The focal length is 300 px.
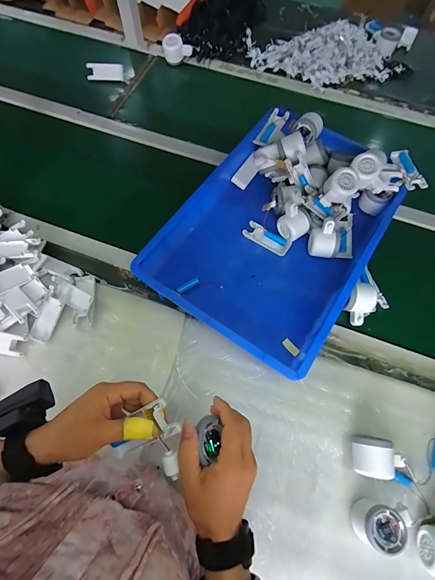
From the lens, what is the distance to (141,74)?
2.888 feet

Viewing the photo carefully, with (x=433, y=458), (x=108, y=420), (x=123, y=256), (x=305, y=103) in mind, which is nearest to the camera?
(x=108, y=420)

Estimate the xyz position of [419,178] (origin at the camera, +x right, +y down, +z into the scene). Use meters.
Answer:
(0.427, -0.237, 0.637)

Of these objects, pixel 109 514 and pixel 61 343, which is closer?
pixel 109 514

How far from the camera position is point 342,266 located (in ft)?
2.080

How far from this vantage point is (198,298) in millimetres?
608

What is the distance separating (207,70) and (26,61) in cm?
59.4

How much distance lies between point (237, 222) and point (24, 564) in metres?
0.602

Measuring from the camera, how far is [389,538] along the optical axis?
42.2 cm

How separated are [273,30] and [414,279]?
86.5 centimetres

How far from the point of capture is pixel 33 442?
0.297 meters

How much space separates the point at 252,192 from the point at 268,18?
0.702 meters

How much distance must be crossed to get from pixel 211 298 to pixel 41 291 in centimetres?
33.0

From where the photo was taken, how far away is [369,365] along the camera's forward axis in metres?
0.561

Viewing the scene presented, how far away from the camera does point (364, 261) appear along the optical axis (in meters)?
0.576

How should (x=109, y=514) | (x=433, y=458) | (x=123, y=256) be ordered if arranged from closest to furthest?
(x=109, y=514) → (x=433, y=458) → (x=123, y=256)

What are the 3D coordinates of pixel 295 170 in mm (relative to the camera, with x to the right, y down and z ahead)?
(168, -258, 653)

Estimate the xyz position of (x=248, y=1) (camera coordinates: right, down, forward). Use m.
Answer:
(0.103, -0.949, 0.990)

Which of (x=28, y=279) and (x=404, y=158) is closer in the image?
(x=28, y=279)

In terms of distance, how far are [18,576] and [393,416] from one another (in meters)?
0.551

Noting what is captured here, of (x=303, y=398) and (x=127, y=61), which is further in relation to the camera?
(x=127, y=61)

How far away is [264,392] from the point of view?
0.545m

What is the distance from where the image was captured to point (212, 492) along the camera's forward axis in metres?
0.305
